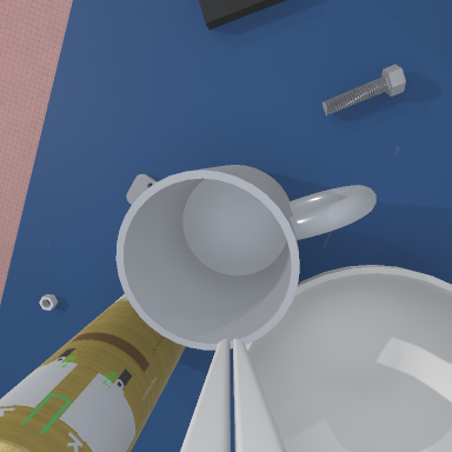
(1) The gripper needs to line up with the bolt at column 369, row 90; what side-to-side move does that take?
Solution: 7.2 cm right
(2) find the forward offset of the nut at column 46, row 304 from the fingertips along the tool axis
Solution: 13.4 cm
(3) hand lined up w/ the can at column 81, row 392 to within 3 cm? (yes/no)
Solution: no
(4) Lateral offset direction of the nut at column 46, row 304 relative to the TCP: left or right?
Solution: left
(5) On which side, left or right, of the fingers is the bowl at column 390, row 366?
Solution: right
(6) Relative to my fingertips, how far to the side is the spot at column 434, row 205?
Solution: 11.5 cm right
